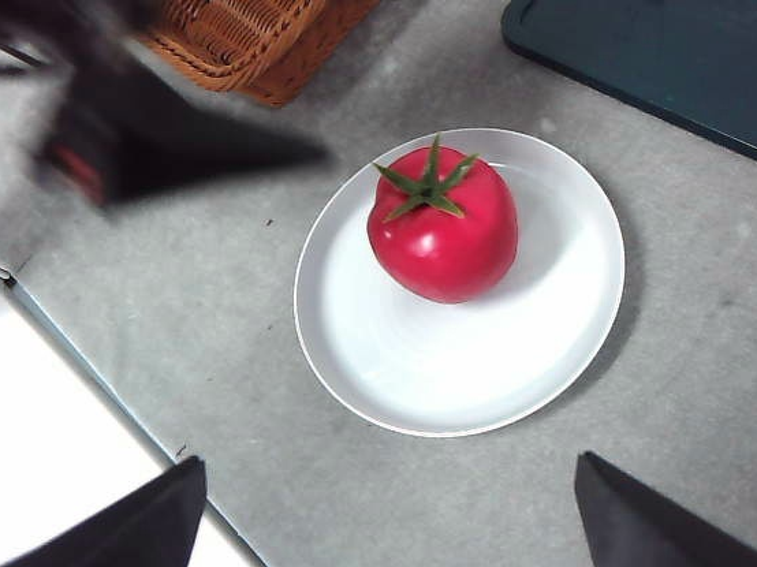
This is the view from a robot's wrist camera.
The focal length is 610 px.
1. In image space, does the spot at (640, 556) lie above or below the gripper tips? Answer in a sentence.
The spot at (640, 556) appears below the gripper tips in the 2D image.
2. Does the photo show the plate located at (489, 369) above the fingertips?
Yes.
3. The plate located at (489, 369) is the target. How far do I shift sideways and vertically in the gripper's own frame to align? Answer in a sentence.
Shift 5.3 centimeters right and 7.0 centimeters down.
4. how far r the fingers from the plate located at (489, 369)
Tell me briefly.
approx 21.4 centimeters
